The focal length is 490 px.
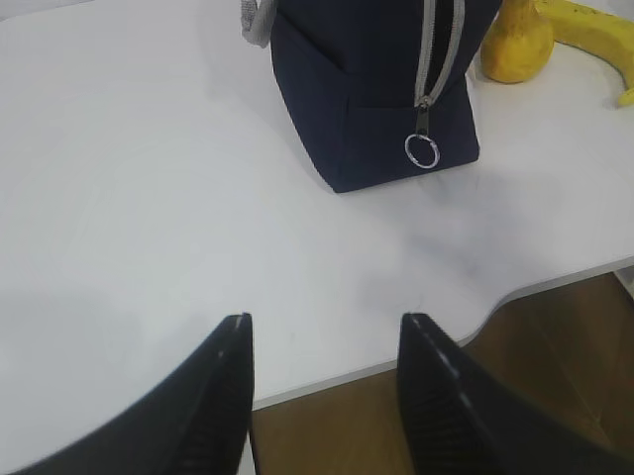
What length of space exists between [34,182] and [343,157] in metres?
0.302

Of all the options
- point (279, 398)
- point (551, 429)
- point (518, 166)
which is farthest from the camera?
point (518, 166)

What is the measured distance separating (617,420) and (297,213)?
3.078 ft

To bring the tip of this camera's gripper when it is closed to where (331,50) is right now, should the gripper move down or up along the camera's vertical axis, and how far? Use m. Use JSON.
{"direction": "up", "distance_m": 0.154}

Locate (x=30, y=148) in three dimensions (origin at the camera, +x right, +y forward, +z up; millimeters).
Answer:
(-294, 504, 74)

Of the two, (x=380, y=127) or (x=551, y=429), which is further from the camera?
(x=380, y=127)

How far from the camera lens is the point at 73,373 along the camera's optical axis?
1.159 feet

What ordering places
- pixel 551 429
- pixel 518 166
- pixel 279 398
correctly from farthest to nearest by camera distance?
1. pixel 518 166
2. pixel 279 398
3. pixel 551 429

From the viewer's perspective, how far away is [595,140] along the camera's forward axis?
48.1 cm

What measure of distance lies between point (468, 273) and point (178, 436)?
1.158ft

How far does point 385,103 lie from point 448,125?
69mm

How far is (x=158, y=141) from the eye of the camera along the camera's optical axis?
0.503 m

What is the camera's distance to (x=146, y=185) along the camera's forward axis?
465mm

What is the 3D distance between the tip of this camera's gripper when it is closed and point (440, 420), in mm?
39

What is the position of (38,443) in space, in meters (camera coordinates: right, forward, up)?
(-0.184, 0.324, -0.147)

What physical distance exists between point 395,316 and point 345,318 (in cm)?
3.8

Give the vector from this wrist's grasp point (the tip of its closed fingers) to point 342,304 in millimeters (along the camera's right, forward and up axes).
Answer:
(17, 258, -33)

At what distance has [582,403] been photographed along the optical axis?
1011mm

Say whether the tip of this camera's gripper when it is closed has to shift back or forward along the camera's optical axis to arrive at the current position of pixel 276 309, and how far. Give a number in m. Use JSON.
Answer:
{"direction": "forward", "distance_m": 0.258}

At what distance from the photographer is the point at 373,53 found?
331mm

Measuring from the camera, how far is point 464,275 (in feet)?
1.282

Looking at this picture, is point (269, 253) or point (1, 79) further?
point (1, 79)

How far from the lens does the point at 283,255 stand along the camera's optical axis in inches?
16.11

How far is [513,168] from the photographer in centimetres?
46.1

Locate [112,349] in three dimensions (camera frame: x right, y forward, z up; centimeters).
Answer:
(-15.1, 36.3, -9.5)

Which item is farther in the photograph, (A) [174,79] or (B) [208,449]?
(A) [174,79]

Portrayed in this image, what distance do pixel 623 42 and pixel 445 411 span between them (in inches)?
21.29
